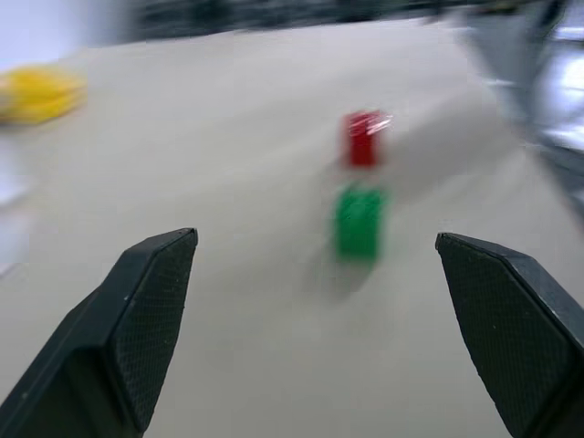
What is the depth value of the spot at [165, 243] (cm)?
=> 8.2 cm
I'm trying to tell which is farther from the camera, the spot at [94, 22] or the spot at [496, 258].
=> The spot at [94, 22]
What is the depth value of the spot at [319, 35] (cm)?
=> 80.3 cm
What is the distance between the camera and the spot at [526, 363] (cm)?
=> 6.6 cm
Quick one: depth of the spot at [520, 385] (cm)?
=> 6.7 cm
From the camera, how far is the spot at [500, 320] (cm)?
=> 7.3 cm
